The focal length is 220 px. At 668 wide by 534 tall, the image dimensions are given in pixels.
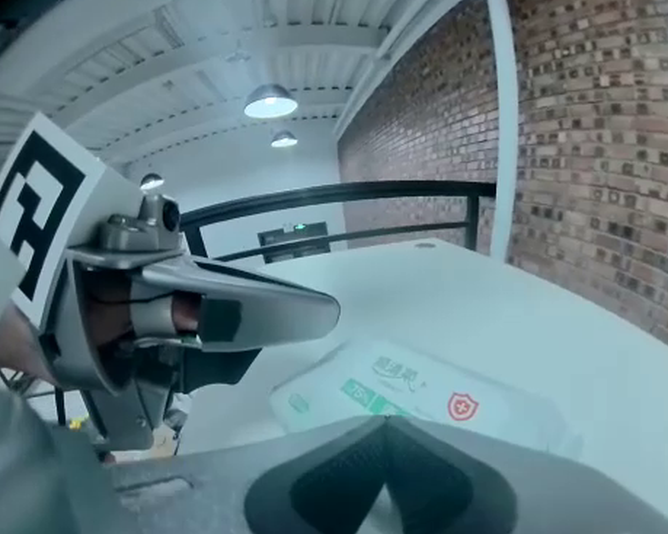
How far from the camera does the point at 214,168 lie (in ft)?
16.914

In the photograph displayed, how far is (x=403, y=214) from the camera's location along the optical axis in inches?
93.89

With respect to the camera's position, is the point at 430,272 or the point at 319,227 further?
the point at 319,227

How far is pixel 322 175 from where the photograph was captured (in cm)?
559.0

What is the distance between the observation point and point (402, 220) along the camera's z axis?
8.048 ft

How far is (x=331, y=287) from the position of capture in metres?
0.455

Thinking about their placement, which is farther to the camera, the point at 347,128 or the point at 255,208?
the point at 347,128

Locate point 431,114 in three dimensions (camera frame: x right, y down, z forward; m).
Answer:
(0.716, -1.284, 1.559)

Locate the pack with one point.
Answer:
[428, 396]

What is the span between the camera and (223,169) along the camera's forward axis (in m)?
5.198

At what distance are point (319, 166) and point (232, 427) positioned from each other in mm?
5963

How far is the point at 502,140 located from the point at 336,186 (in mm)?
811

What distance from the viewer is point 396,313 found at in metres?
0.321

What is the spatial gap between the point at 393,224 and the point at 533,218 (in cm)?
193.1

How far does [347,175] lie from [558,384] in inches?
209.87

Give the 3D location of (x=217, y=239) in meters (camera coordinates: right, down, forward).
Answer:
(-2.969, -0.753, 5.639)

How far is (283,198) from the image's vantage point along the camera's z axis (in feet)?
3.055

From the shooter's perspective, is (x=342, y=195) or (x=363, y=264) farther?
(x=342, y=195)
